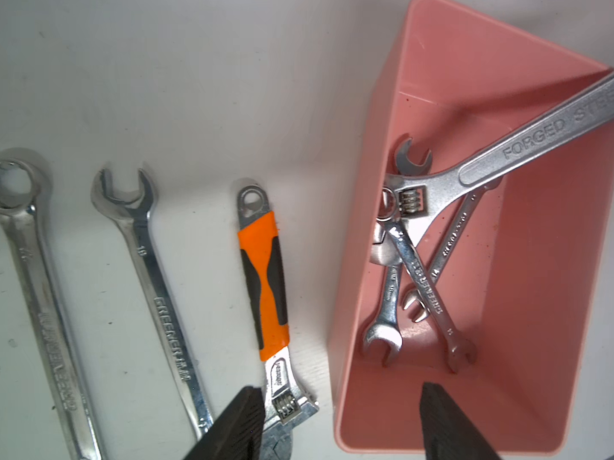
Vertical misalignment, gripper frame, to the big wrench at <17, 211>: how much and which way? Round it. Use a full sentence. -> According to the wrist camera, the big wrench at <17, 211> sits relative to the claw's center line at 0.02 m up.
How far forward of the tool tip is the adjustable wrench at <290, 405>, along the tool axis? Round it. Use a full sentence. -> The remaining forward travel before the fingers are even with the adjustable wrench at <290, 405> is 0.08 m.
The adjustable wrench at <290, 405> — how much sideways and how much up or down to line up? Round it. Use a full sentence. -> To center the adjustable wrench at <290, 405> on the tool axis, the gripper moves 0.04 m to the left and 0.12 m down.
Along the approach direction, how far is the big wrench at <17, 211> past the fingertips? Round it. Use a full sentence. -> Measured along the approach axis, the fingertips are short of the big wrench at <17, 211> by 0.11 m.
